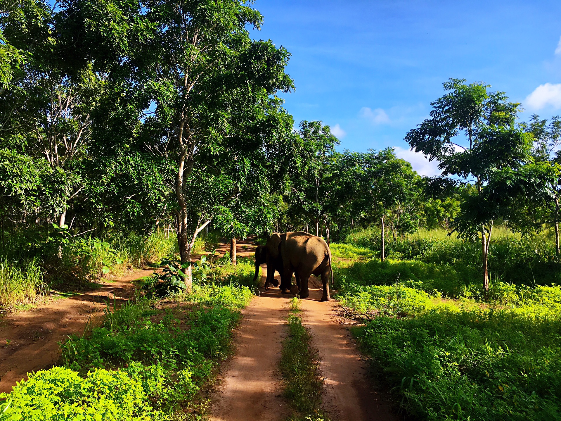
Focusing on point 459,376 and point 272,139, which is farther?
point 272,139

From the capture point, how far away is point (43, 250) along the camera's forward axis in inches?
337

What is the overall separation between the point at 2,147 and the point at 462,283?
568 inches

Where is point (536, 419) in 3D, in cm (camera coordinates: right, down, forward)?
(252, 207, 289)

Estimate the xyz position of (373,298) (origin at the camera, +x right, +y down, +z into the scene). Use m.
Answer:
(2.60, 2.46, 8.20)

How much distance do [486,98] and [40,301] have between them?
14834 mm

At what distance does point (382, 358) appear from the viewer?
15.5ft

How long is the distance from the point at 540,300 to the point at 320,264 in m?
5.94

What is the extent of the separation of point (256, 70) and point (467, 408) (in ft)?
25.1

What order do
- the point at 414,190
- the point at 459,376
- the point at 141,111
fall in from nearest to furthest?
the point at 459,376 < the point at 141,111 < the point at 414,190

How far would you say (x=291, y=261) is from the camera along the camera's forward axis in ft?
33.6

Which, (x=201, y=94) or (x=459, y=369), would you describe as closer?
(x=459, y=369)

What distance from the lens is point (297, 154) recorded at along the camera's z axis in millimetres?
8438

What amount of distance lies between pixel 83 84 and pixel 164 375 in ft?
33.3

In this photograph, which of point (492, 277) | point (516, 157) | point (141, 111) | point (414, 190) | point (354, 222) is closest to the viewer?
point (141, 111)

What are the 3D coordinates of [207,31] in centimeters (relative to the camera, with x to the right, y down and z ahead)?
(-201, -493, 806)

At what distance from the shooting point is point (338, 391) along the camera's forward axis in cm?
415

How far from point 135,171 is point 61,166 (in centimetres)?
551

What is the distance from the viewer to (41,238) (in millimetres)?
8953

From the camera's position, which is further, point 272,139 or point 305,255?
point 305,255

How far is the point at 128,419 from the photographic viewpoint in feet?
9.57

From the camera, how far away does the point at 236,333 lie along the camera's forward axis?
614cm

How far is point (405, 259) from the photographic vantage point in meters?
16.6
